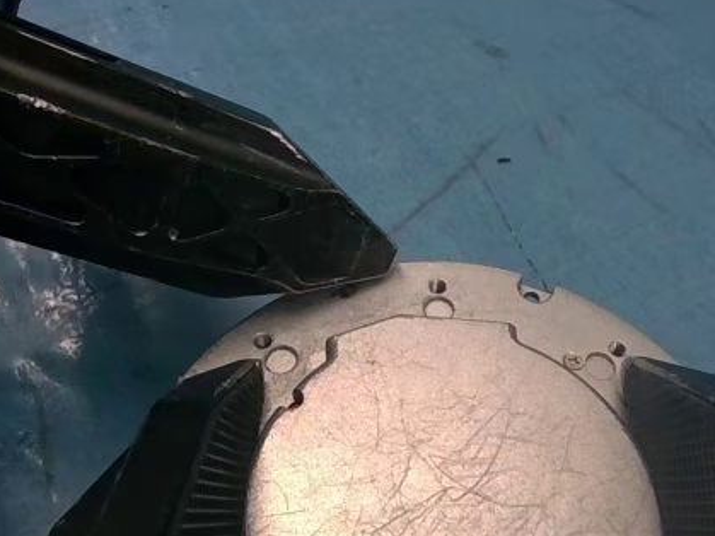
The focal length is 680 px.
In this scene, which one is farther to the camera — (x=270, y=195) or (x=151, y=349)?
(x=151, y=349)

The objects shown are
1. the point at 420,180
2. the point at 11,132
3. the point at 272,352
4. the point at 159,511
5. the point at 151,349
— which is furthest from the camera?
the point at 420,180

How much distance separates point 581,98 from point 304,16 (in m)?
0.092

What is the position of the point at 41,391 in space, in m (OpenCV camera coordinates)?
(-0.064, 0.025, 0.136)

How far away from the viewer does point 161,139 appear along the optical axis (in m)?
0.091

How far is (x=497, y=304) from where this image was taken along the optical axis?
0.115 metres

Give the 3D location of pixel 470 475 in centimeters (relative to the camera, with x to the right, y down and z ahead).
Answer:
(1.5, 2.8, 8.8)

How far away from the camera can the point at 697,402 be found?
8.2 centimetres

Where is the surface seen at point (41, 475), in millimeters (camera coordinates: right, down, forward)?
(-60, 39, 125)

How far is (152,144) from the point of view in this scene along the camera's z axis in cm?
9.0

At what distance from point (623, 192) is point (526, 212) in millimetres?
31

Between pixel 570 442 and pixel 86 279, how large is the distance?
0.368 ft

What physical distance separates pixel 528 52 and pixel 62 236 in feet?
0.570

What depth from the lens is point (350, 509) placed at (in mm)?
85

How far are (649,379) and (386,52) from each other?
0.150 metres

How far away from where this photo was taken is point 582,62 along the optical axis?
222 mm

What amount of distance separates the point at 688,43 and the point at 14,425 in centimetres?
23.7

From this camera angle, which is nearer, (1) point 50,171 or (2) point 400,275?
(1) point 50,171

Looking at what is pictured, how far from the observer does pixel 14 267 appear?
15.3cm

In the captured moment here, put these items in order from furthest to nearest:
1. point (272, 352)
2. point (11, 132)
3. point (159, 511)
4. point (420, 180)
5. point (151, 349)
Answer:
point (420, 180), point (151, 349), point (272, 352), point (11, 132), point (159, 511)

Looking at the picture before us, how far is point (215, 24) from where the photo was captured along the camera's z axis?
0.215m

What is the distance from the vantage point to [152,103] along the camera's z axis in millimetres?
94

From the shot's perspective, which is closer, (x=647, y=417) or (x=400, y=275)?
(x=647, y=417)
